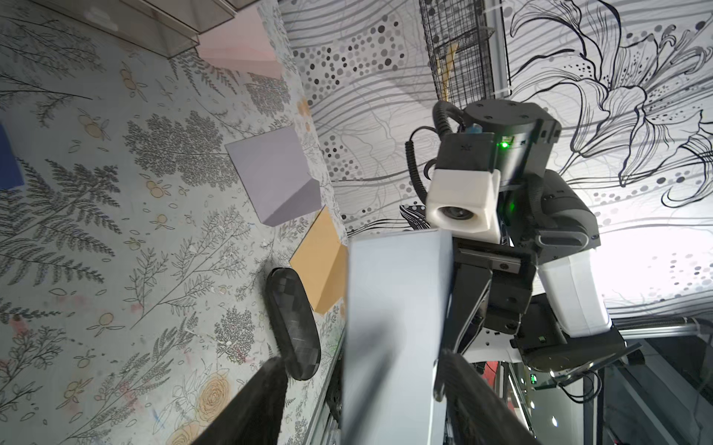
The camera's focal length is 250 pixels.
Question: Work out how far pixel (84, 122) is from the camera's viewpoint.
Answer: approx. 19.6 centimeters

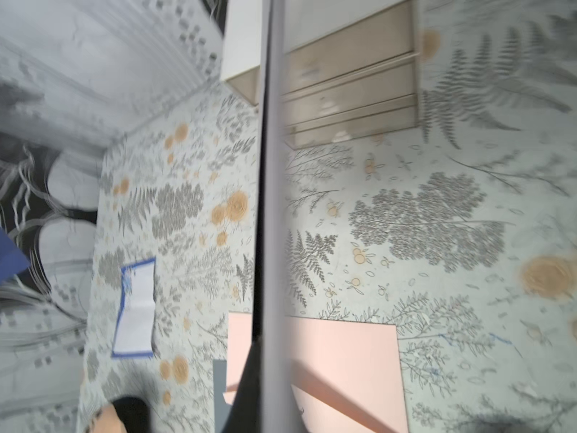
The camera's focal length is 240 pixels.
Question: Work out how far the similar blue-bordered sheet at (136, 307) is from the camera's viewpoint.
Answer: approx. 45.7 centimeters

